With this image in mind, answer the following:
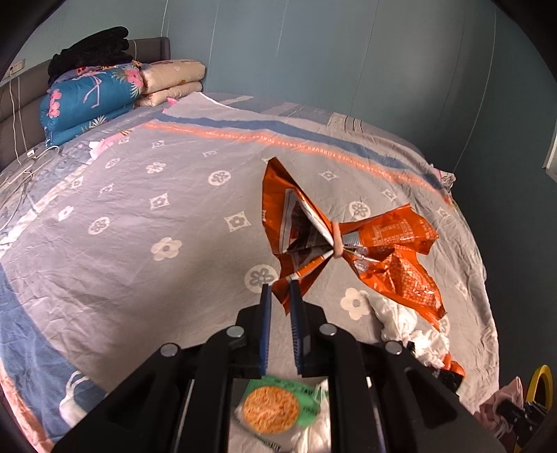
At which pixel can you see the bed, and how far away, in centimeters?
(139, 209), 32.7 centimeters

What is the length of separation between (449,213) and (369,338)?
0.404 m

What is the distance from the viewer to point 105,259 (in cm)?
24.8

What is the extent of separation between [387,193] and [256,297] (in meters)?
0.377

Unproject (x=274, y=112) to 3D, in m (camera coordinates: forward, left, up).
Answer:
(1.004, 0.021, 0.665)

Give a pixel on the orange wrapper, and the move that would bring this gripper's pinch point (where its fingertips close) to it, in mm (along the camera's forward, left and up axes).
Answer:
(348, 240), offset (-13, -40, 32)

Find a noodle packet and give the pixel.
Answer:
(275,408)

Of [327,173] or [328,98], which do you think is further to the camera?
[328,98]

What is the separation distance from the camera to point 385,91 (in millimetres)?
1029

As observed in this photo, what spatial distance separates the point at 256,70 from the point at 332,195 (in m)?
1.448

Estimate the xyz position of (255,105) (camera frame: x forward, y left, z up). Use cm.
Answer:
(109.2, 13.6, 77.8)

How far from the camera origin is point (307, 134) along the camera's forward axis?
595 mm

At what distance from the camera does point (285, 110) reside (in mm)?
1059

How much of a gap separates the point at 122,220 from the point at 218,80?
1649 mm

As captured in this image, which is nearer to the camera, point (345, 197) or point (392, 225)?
point (392, 225)

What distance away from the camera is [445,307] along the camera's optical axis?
0.267 metres

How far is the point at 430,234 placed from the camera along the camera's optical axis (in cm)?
10.6

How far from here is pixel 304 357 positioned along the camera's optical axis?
0.066 meters

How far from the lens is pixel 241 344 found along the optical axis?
72 mm

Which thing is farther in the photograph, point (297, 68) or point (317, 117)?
point (297, 68)
